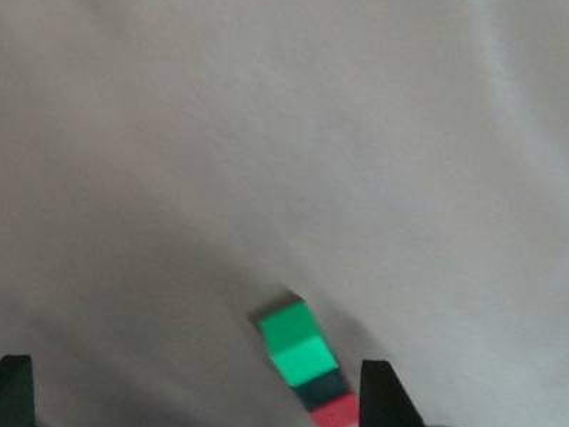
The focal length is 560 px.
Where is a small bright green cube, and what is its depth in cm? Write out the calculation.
Pixel: (300, 350)
Endpoints: (279, 311), (313, 379)
Apparent size = sqrt((313 - 279)^2 + (379 - 311)^2) = 76 px
Physical size: about 5.0 cm
Depth = focal length * physical size / apparent size = 560 * 5.0 / 76 = 36.8 cm
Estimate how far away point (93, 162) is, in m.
0.304
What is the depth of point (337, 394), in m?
0.391
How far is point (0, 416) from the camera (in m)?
0.130
